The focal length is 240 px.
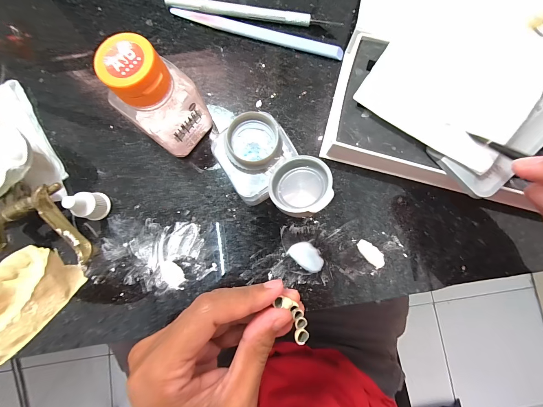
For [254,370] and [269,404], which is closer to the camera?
[254,370]

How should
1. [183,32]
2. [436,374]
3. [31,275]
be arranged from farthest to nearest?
1. [436,374]
2. [183,32]
3. [31,275]

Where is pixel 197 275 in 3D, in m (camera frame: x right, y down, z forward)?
(-0.053, 0.051, 0.173)

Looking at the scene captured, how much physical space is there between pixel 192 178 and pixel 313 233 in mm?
99

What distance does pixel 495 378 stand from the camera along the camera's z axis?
3.219ft

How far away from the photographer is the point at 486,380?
100.0 cm

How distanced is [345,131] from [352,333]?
0.367 metres

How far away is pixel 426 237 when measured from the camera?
17.8cm

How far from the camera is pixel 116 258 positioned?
17.3cm

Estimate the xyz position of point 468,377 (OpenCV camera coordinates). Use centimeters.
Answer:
(84.4, 74.5, 103.7)

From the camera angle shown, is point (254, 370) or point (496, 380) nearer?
point (254, 370)

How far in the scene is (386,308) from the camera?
409 millimetres

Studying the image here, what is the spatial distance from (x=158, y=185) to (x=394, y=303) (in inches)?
16.35

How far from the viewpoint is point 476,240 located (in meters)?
0.178

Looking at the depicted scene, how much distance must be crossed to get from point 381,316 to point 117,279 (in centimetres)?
39.7

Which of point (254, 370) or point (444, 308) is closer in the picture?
point (254, 370)

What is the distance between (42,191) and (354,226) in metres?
0.204

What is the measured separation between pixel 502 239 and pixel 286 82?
0.199 metres

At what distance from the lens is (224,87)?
0.625 ft

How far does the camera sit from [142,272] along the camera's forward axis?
0.173 metres

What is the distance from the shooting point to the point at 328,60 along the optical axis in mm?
194

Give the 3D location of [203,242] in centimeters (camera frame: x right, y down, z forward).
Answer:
(-4.9, 2.9, 17.6)

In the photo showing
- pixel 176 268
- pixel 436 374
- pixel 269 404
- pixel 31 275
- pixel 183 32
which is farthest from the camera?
pixel 436 374
